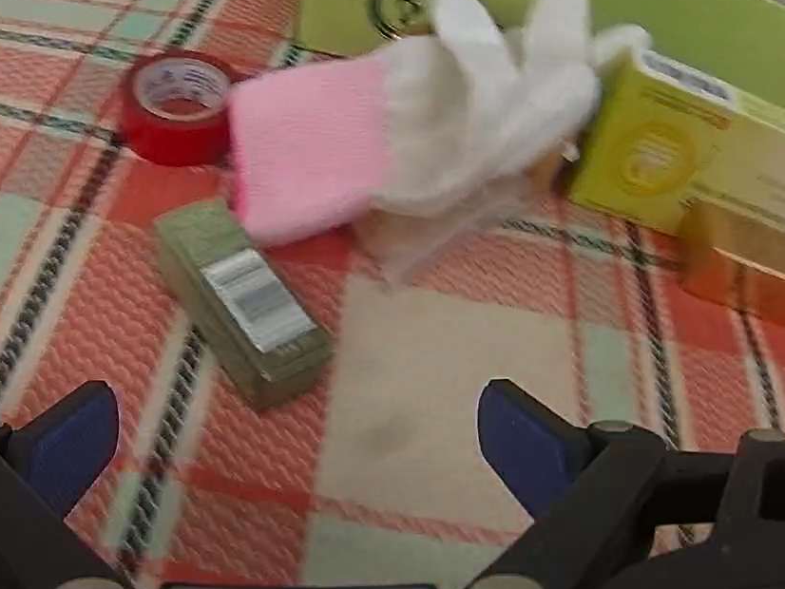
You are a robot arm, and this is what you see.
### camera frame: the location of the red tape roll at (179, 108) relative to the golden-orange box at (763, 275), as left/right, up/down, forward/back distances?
8.7 inches left, 2.4 inches up, 1.0 inches forward.

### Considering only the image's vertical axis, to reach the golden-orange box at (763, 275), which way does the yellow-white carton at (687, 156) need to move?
Down.

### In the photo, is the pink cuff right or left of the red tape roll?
Right.

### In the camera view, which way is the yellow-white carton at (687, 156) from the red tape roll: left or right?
Right.

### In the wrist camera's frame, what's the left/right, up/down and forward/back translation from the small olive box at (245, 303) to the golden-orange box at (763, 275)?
7.5 inches right, 0.0 inches up, 1.6 inches forward.

